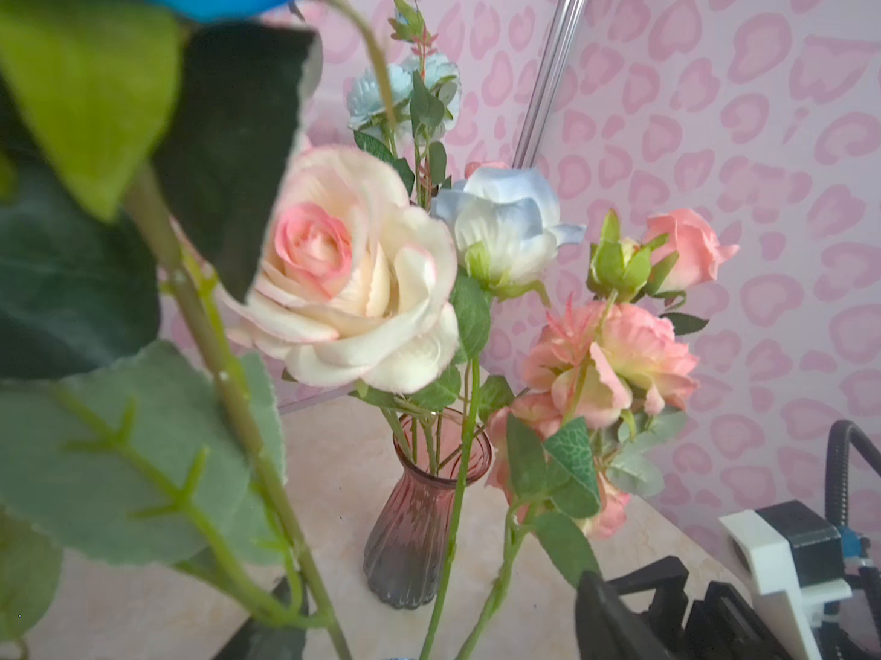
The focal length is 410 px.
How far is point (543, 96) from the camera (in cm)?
71.2
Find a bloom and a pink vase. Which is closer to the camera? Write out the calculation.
Bloom: pixel (347, 310), depth: about 12.5 cm
Pink vase: pixel (407, 541), depth: about 42.3 cm
Compare the depths: 12.5 < 42.3
Closer: bloom
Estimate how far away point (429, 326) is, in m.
0.136
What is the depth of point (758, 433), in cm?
62.0
